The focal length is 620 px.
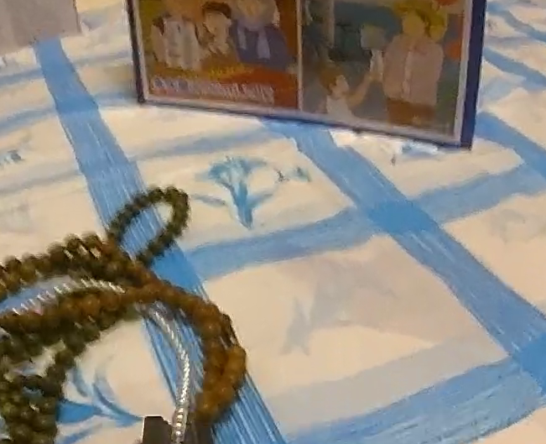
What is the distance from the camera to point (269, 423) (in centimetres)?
19.3

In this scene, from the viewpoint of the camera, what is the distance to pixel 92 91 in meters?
0.452

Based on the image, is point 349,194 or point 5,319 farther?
point 349,194

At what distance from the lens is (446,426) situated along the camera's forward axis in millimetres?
191

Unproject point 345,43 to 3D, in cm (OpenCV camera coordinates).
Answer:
(4.5, -10.5, 35.9)

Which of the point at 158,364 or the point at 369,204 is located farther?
the point at 369,204

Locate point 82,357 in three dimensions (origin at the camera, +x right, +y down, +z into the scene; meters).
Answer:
(-0.069, 0.050, 0.219)

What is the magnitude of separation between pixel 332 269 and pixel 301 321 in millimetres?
35

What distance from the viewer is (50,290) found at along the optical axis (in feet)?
0.809

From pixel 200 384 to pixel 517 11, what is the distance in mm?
637

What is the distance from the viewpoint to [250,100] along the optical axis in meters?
0.398

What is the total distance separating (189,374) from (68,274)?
8.4 centimetres

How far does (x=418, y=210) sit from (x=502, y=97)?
17.9cm

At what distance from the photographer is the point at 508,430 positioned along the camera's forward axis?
0.617 feet

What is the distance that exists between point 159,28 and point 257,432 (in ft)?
0.947

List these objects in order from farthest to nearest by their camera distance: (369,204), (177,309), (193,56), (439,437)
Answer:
1. (193,56)
2. (369,204)
3. (177,309)
4. (439,437)

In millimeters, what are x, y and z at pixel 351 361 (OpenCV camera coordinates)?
(28, 49, 217)

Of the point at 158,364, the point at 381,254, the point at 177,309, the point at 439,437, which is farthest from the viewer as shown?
the point at 381,254

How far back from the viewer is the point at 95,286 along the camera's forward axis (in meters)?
0.244

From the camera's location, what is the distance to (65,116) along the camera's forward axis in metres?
0.412

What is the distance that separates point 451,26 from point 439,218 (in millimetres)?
115

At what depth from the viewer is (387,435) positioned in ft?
0.618

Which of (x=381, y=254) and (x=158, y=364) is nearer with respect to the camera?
(x=158, y=364)
